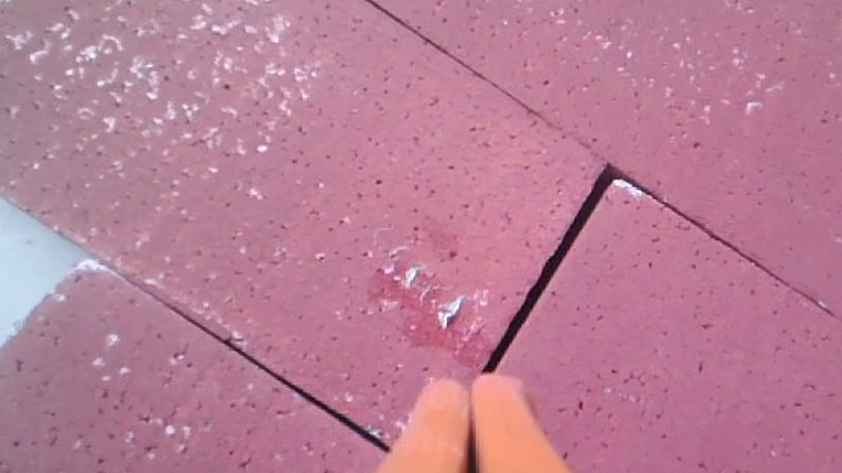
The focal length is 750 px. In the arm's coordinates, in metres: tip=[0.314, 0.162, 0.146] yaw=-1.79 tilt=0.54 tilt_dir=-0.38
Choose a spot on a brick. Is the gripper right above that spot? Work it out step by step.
Brick: at (769, 450)
Where the gripper would land: (432, 402)
Error right in the image ≈ 0.111 m
Error up in the image ≈ -0.014 m
Image right, in the arm's axes = (cos(yaw), sin(yaw)) = (cos(-1.79), sin(-1.79)) = (-0.217, -0.976)
Image up, in the arm's axes = (-sin(yaw), cos(yaw)) = (0.976, -0.217)
Move = error right × image right + error up × image up = 0.111 × (-0.217, -0.976) + (-0.014) × (0.976, -0.217) = (-0.038, -0.105) m
New position = tip + move = (0.314, 0.162) + (-0.038, -0.105) = (0.276, 0.057) m
Distance to move = √((-0.038)² + (-0.105)²) = 0.112 m
Lined up (within 0.02 m)? 0.112 ≥ 0.02, so no
